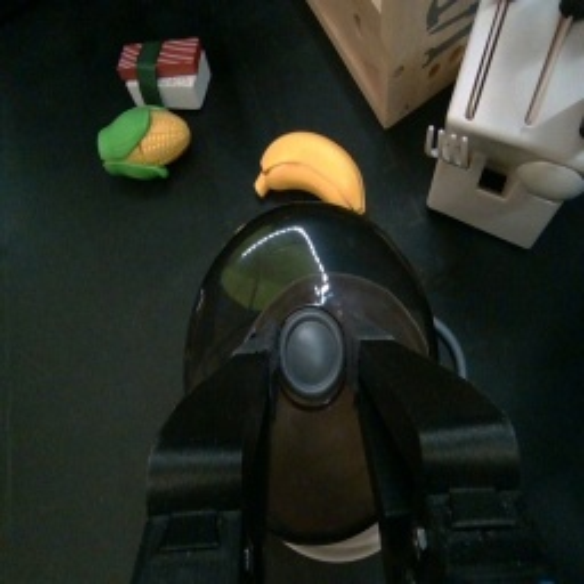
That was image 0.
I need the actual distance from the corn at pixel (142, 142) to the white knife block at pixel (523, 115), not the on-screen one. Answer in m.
0.30

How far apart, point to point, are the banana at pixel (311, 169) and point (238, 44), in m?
0.18

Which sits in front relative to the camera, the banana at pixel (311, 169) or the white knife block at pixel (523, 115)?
white knife block

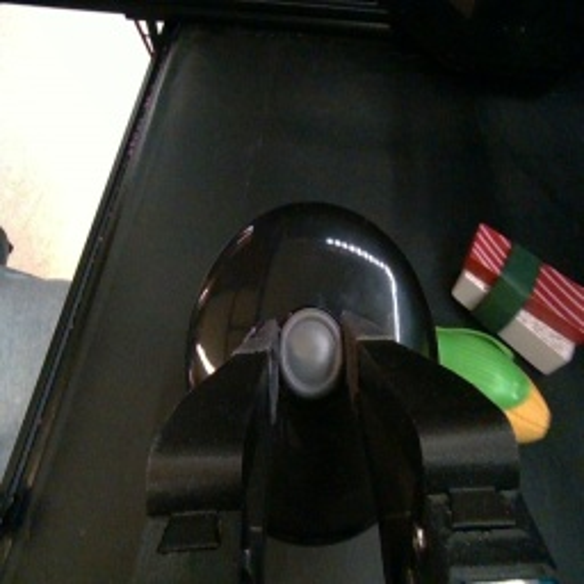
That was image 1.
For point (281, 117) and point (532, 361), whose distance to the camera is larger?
point (281, 117)

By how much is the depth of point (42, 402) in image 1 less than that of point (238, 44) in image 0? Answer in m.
0.14

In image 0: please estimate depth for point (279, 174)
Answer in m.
0.32

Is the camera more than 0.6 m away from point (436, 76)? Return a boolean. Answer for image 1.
False

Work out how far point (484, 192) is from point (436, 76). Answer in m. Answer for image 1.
0.12

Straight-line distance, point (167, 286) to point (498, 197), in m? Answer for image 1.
0.29

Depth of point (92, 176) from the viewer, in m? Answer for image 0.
0.38

